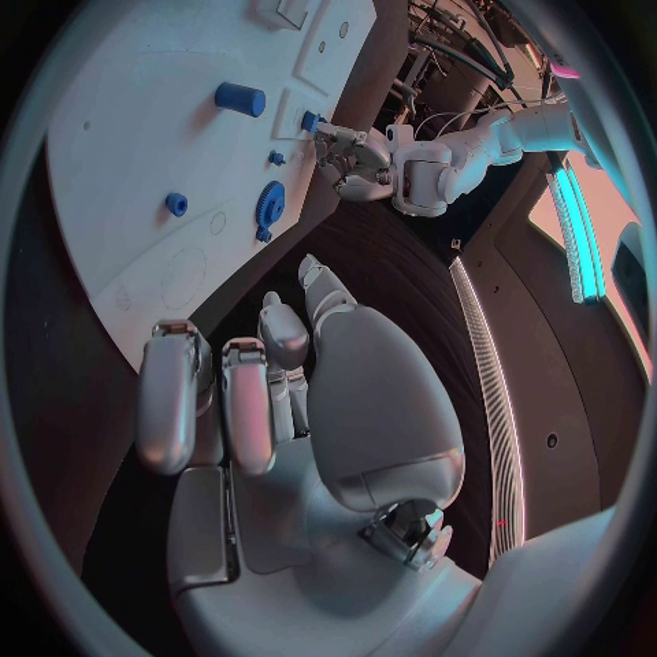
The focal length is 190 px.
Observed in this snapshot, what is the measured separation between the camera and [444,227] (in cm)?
229.0

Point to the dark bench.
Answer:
[355, 244]

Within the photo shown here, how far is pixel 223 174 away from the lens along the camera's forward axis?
0.144 m

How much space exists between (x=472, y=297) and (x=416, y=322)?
1745mm

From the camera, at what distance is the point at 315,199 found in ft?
1.502

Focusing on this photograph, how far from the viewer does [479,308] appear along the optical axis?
1971mm

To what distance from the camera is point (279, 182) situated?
241 millimetres

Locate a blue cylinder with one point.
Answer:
(241,99)

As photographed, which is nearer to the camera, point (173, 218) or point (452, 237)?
point (173, 218)

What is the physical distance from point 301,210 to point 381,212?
87.03 inches

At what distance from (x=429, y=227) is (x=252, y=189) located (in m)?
2.912

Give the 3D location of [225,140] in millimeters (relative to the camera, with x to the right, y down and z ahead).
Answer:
(-89, -136, 120)

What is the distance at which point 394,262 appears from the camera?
61.20 inches

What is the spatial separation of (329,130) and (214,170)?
178mm

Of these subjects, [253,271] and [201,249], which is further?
[253,271]

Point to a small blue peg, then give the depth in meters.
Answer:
(175,201), 0.094 meters

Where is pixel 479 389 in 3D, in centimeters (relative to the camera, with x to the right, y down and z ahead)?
(140.2, 44.2, 127.8)

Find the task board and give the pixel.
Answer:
[123,163]

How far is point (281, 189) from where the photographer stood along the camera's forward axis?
0.244 m

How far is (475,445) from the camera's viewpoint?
2.985 feet

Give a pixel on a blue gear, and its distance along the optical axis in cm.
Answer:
[267,207], 23.9 cm

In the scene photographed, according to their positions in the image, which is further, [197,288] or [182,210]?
[197,288]
